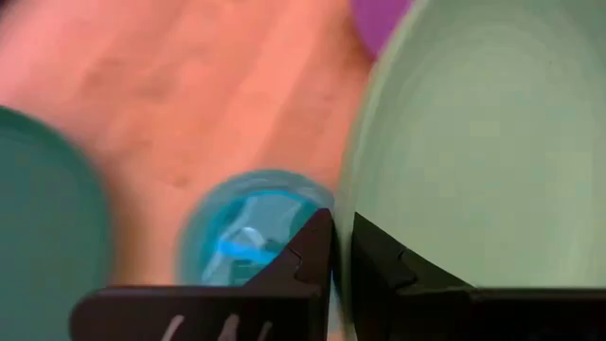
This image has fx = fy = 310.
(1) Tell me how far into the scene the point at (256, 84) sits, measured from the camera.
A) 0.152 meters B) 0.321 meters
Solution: B
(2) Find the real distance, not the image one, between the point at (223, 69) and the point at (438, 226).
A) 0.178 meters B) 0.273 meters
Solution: B
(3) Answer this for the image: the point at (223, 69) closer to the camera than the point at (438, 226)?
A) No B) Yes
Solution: A
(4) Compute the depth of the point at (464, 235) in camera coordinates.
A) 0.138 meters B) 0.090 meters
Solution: A
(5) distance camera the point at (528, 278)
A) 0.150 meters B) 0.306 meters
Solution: A
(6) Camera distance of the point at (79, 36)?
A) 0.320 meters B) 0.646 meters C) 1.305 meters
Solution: A
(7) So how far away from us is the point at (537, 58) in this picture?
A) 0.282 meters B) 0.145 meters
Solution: B
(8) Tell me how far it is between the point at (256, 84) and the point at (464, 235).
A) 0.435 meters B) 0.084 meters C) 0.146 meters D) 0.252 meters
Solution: D
